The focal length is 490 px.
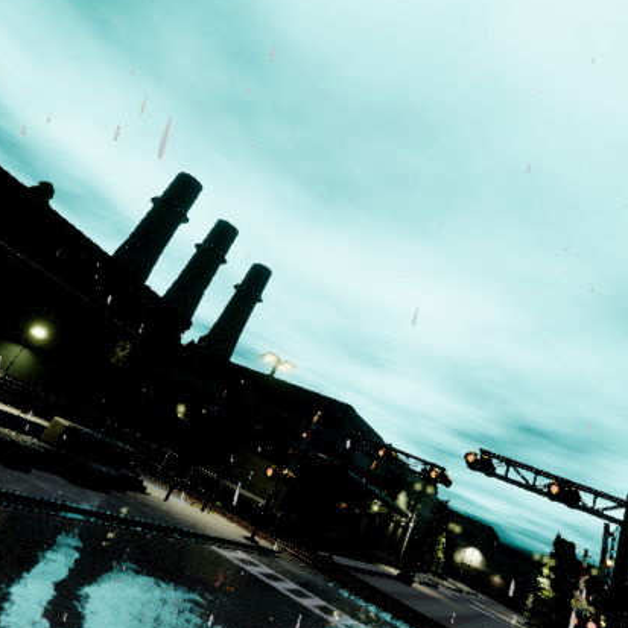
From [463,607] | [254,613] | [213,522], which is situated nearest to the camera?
[254,613]

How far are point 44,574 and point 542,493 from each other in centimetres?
2224

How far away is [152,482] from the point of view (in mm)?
33978

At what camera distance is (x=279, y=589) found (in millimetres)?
20657

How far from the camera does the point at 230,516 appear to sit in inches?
1342

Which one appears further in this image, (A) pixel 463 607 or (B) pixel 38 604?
(A) pixel 463 607

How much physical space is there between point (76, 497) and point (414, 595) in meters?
36.4

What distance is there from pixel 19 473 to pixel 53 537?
4988 millimetres

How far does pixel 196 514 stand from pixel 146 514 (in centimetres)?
725

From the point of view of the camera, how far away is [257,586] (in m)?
19.4

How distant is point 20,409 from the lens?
65.0 ft

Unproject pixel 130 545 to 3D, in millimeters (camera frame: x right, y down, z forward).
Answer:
(-5735, 7293, 16646)

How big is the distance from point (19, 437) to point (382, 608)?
19325 millimetres

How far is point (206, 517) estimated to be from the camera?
28.5m

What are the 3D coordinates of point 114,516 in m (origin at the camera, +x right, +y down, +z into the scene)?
(-6.88, 7.05, 18.35)

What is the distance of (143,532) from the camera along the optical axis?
62.9ft

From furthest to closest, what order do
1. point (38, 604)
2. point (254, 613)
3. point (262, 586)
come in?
point (262, 586)
point (254, 613)
point (38, 604)

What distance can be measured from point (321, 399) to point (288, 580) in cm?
2024

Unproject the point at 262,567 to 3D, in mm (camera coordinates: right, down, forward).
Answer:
(-2204, 11490, 23465)

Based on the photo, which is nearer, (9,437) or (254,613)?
(254,613)

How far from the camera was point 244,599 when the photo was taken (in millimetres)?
16614

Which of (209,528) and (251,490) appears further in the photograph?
(251,490)

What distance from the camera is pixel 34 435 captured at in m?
20.4
